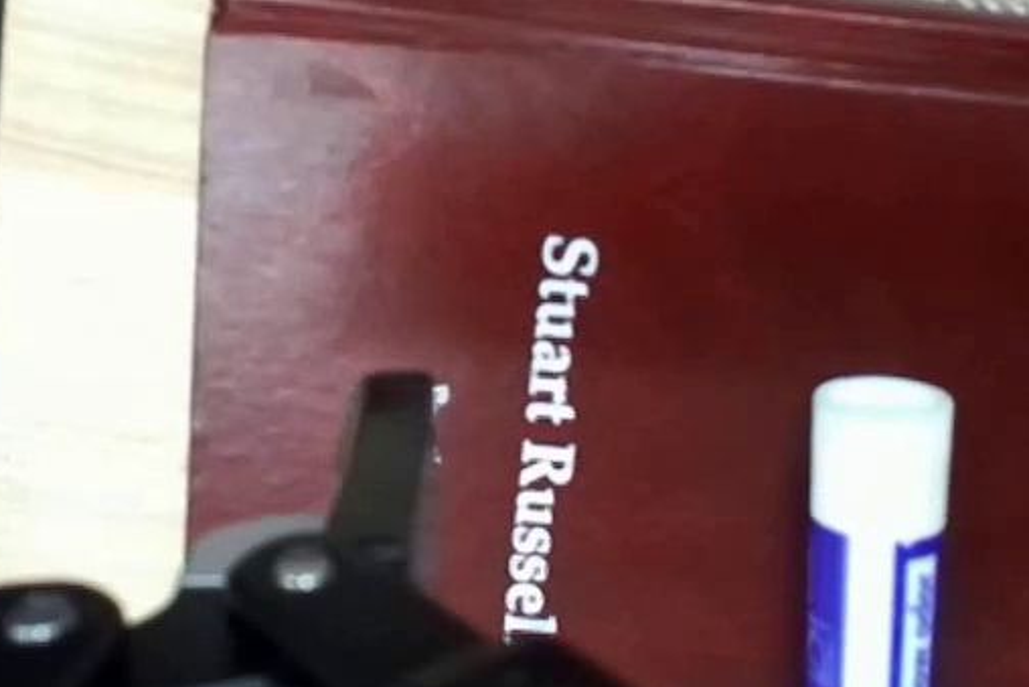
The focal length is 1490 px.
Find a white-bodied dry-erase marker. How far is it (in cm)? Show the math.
Location: (882, 418)
Opposite edges: (809, 558), (939, 566)
Size in the image = sqrt((939 - 809)^2 + (566 - 558)^2) = 130 px
Actual size: about 1.7 cm
Distance = focal length * actual size / size in the image = 1490 * 1.7 / 130 = 19.5 cm
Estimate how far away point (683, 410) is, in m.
0.21
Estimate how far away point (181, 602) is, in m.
0.12
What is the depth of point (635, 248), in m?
0.21
